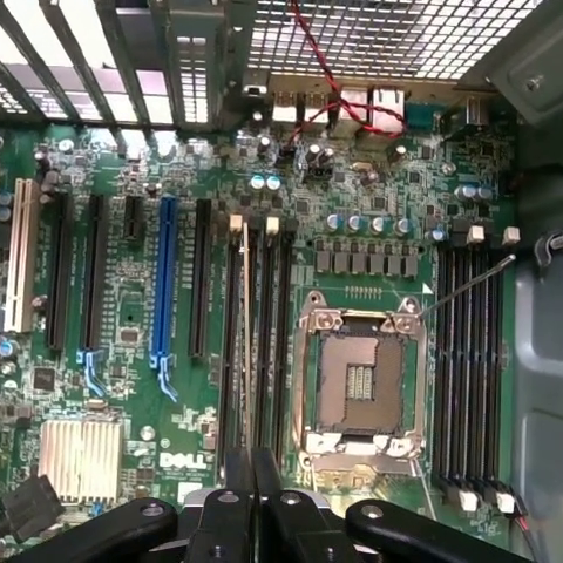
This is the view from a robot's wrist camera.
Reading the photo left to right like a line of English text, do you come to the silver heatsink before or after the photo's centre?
before
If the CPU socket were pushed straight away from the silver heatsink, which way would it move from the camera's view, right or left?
right
